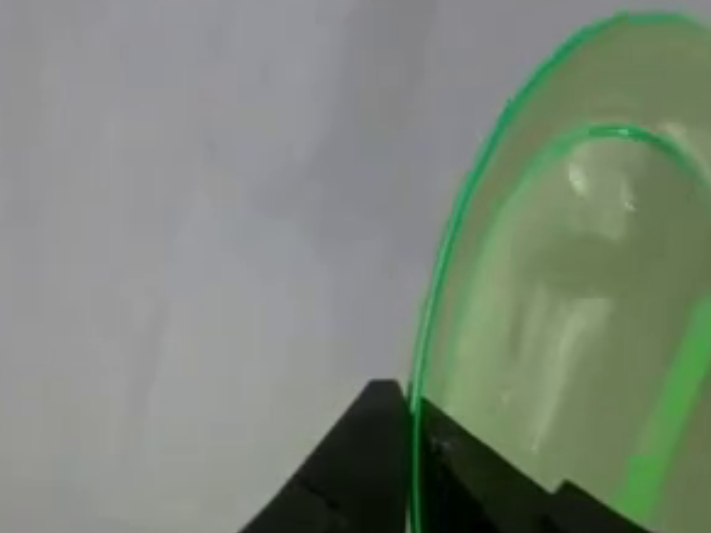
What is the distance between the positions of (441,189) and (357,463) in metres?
0.25

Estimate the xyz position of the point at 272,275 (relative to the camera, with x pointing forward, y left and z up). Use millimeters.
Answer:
(287, 30, -3)

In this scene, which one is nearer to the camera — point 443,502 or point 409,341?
point 443,502

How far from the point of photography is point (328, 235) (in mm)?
299

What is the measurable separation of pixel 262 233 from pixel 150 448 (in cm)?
8.8

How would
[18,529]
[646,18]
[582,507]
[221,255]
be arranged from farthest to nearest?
[646,18]
[221,255]
[18,529]
[582,507]

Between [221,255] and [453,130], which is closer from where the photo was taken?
[221,255]

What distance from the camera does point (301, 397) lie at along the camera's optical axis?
270 millimetres

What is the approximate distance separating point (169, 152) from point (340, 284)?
0.08 metres

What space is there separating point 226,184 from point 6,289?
8.7 cm

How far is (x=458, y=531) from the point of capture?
0.08 metres

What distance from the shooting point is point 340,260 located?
0.972 feet

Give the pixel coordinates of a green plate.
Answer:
[658, 294]

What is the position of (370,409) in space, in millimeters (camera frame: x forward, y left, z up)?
(95, -2, -17)

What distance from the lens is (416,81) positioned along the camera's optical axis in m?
0.34

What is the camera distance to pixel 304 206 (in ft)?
0.99

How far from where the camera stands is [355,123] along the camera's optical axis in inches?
12.73

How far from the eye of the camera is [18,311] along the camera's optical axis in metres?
0.26
